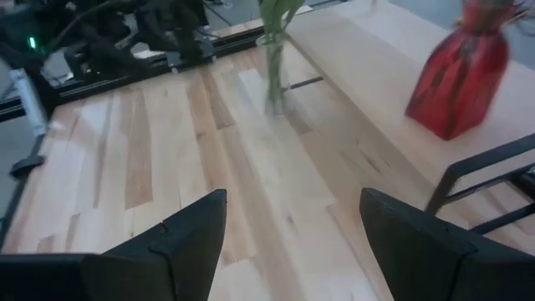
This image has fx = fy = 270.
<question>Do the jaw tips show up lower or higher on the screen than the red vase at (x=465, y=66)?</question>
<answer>lower</answer>
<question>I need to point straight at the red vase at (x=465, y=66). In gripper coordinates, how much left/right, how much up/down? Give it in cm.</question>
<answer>14.6 centimeters to the right / 4.4 centimeters up</answer>
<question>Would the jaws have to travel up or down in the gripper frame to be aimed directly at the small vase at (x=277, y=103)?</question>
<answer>down</answer>
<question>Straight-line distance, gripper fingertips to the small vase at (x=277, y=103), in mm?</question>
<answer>445 millimeters</answer>
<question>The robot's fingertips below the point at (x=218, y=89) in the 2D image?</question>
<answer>yes</answer>
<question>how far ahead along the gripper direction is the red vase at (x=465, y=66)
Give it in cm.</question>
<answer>12.9 centimeters</answer>
